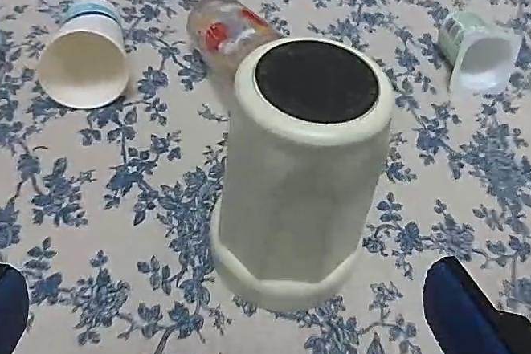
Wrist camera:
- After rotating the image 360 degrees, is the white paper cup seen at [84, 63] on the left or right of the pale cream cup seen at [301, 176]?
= left
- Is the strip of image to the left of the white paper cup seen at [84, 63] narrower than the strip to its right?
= yes
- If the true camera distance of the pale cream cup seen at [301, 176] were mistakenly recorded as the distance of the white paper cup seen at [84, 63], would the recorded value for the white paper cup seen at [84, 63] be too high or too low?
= too low
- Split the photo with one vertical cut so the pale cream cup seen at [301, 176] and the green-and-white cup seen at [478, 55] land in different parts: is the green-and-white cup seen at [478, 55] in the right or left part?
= right
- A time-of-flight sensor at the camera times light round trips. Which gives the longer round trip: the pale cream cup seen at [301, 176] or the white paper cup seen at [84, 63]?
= the white paper cup
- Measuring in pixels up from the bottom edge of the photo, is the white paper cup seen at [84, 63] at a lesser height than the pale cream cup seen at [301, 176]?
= no
